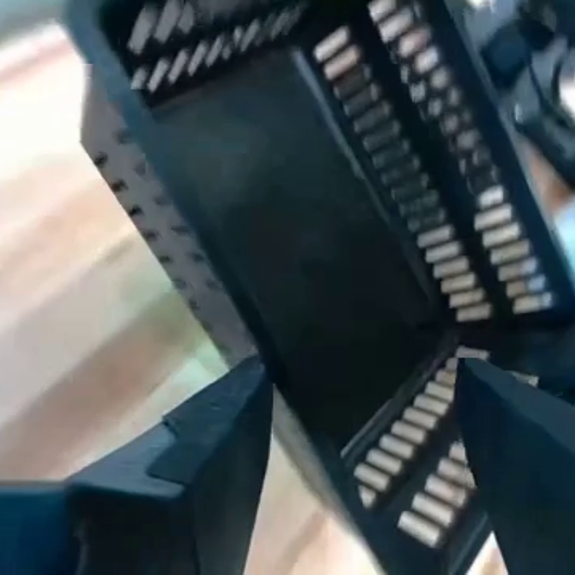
- image from the wrist: is it up or down to get on the black basket near <309, 111>
- Up
- Quick check: fingertips to the black basket near <309, 111>, along the approach axis, how far?
- 11.6cm
- Where's the black basket near <309, 111> relative to the claw, left or right?
- Left
